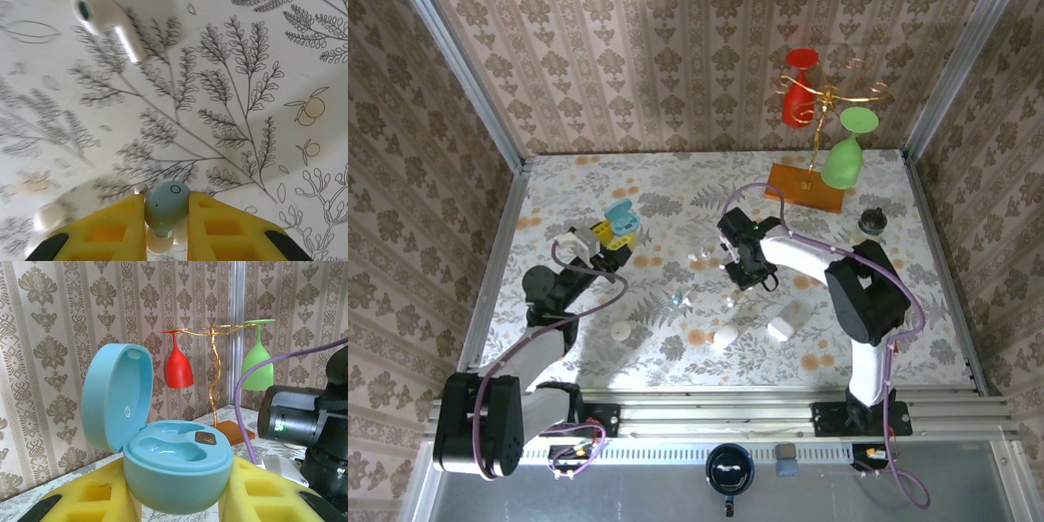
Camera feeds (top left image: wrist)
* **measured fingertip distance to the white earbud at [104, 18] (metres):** 0.074
